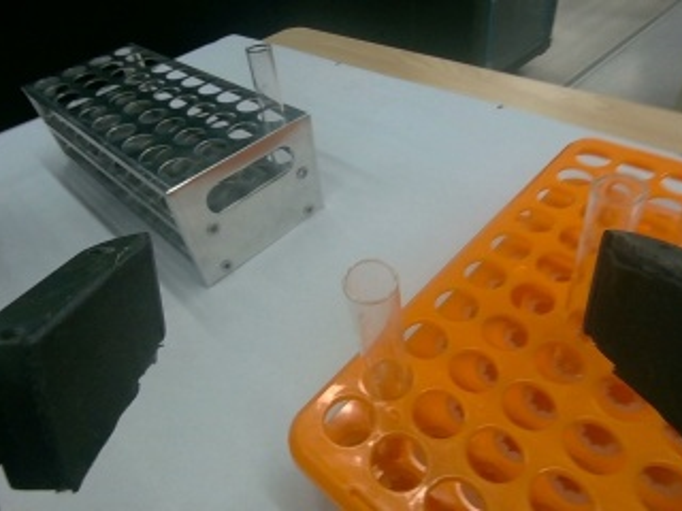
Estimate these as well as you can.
the spot at pixel column 288, row 352 camera distance (centimeters): 24.7
more distant: the spot at pixel column 52, row 473 or the spot at pixel column 674, row 79: spot at pixel column 674, row 79
the spot at pixel column 15, row 262 depth (centimeters): 32.9
distance from camera to the spot at pixel column 163, row 88 (centimeters): 33.3
farthest of the spot at pixel column 244, row 426 and the spot at pixel column 293, row 452: spot at pixel column 244, row 426
